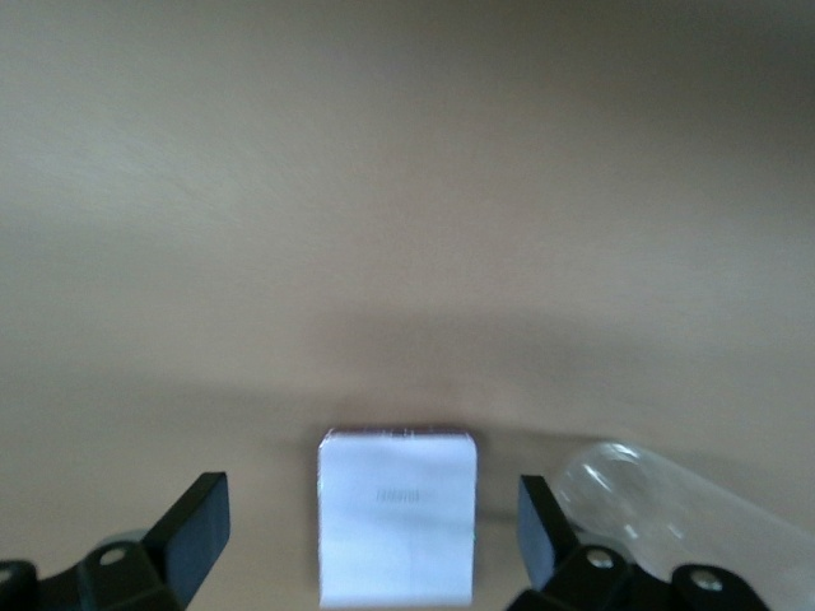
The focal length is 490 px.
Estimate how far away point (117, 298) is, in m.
0.231
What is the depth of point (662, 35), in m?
0.241
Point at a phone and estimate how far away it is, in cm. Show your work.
Position in the image: (399, 530)
Edge pixels: (318, 519), (475, 519)
Apparent size = 475 - 318 = 157 px
True size ~ 7.6 cm
Depth = focal length * true size / apparent size = 490 * 7.6 / 157 = 23.7 cm
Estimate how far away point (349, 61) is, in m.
0.229
